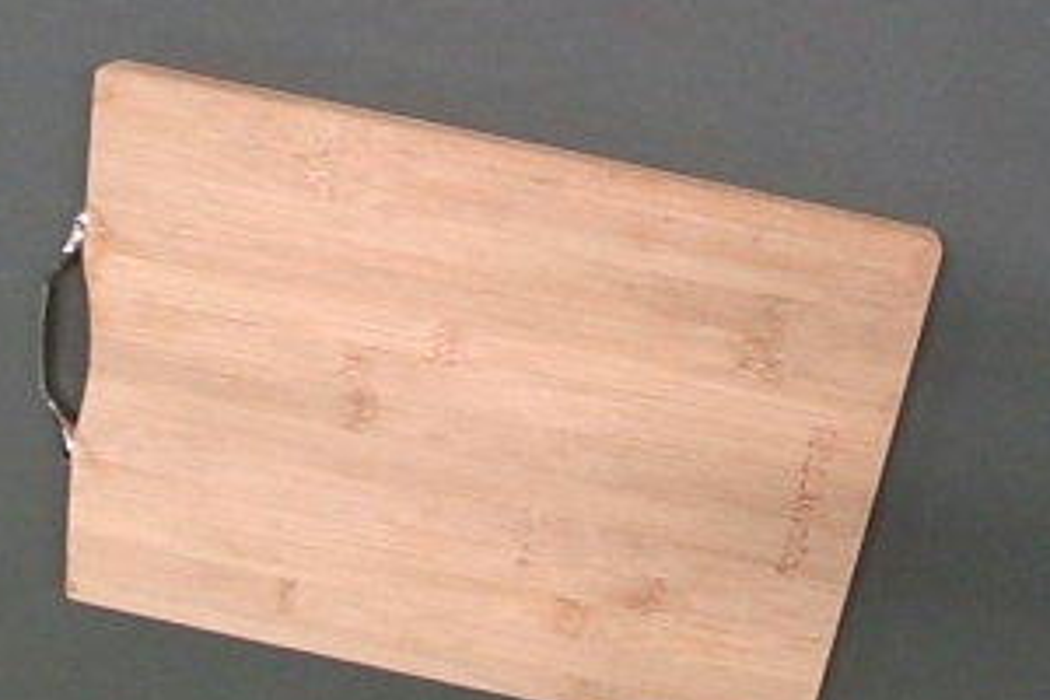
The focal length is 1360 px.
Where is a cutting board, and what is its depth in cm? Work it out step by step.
Pixel: (474, 411)
Endpoints: (93, 331), (874, 494)
Apparent size = √((874 - 93)² + (494 - 331)²) = 798 px
Physical size ≈ 32.4 cm
Distance from the camera = focal length · physical size / apparent size = 1360 · 32.4 / 798 = 55.2 cm
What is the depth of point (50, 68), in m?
0.53
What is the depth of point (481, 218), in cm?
52.4
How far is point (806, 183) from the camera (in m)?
0.52
